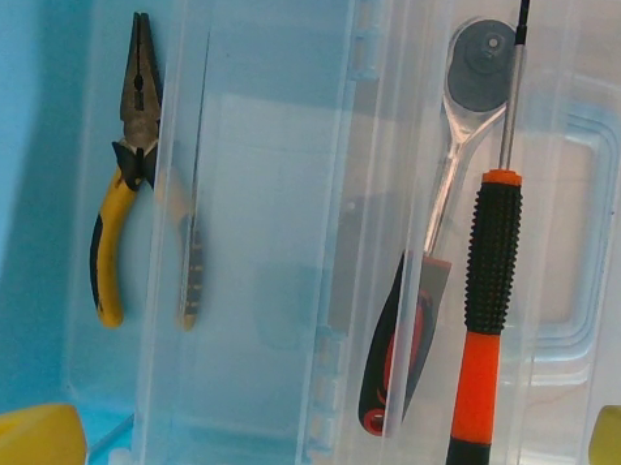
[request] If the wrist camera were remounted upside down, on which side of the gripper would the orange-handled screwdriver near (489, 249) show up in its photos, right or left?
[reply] left
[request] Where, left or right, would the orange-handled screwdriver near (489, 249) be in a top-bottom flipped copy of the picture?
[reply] right
